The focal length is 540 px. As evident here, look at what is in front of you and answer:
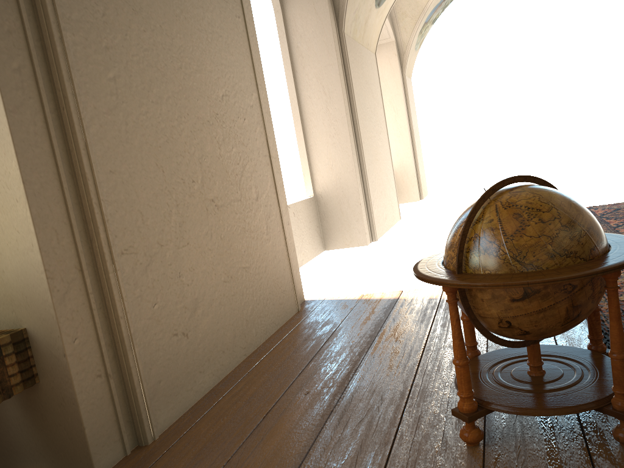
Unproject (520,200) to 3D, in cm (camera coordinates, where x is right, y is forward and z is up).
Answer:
(112, 291, 24)

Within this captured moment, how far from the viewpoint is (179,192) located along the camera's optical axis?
4.51 m

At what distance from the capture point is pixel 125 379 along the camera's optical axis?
12.2 ft

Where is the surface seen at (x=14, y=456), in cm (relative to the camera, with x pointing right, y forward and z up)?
(-198, 361, -141)

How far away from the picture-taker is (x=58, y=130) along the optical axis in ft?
11.3

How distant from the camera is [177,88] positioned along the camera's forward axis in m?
4.67

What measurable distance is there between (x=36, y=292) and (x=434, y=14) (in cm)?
1758

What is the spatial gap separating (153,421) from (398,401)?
173cm

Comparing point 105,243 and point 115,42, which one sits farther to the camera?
point 115,42

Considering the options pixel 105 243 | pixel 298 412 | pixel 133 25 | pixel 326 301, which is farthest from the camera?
pixel 326 301

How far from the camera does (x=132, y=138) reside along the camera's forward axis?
4013mm

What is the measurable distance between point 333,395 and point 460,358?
135 centimetres

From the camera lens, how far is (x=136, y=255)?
3.90m

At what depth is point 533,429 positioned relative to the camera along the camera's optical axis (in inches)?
122

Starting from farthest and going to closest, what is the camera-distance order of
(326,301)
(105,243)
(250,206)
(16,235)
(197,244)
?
(326,301) > (250,206) > (197,244) > (105,243) > (16,235)

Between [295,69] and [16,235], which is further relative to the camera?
[295,69]

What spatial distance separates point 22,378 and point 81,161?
1399 mm

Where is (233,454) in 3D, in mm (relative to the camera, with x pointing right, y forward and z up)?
(-503, 3442, -1338)

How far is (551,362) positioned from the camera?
3.41 metres

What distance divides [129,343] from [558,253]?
2761 mm

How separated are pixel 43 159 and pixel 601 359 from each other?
11.9 ft

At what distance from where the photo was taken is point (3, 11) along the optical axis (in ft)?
10.4

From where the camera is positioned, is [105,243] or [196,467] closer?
[196,467]
